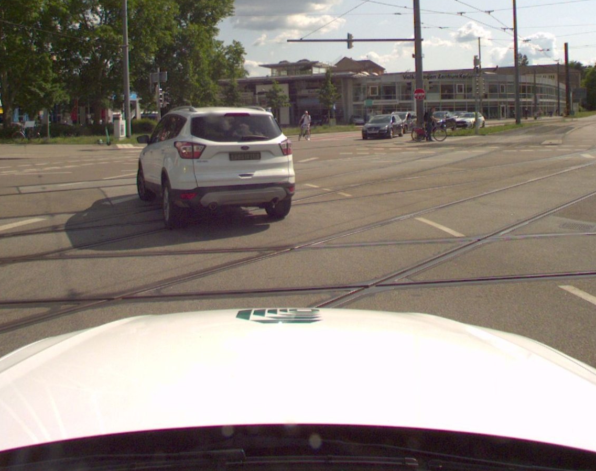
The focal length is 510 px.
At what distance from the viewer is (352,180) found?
11676 millimetres

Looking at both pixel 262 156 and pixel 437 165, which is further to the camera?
pixel 437 165

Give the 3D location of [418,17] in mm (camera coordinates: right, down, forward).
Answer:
(6374, -11240, 25324)

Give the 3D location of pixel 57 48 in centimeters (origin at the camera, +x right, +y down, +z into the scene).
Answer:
(-2060, -1546, 4014)

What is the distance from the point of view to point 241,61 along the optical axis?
172 feet

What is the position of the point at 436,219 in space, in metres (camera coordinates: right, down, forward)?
(1.89, -0.25, 7.26)

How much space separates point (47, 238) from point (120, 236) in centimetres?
92

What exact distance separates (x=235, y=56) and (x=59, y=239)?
4970 centimetres

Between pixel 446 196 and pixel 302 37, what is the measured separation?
22691 millimetres

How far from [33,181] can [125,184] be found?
2932 millimetres

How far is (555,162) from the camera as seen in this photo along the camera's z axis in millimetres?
14371

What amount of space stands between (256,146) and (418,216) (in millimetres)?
2667

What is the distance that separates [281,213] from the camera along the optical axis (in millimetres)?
7379

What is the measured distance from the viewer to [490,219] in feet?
24.0

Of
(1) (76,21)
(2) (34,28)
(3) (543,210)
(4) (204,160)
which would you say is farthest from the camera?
(1) (76,21)

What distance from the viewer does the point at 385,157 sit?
17586 mm

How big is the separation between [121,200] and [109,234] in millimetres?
2864

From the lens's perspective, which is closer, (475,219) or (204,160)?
(204,160)

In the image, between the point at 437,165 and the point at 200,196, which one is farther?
the point at 437,165

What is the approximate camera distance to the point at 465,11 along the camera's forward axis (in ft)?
67.7

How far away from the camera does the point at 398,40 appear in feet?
85.6

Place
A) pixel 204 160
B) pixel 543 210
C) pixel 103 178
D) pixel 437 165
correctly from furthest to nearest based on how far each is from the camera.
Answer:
pixel 437 165
pixel 103 178
pixel 543 210
pixel 204 160

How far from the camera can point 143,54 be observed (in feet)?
148
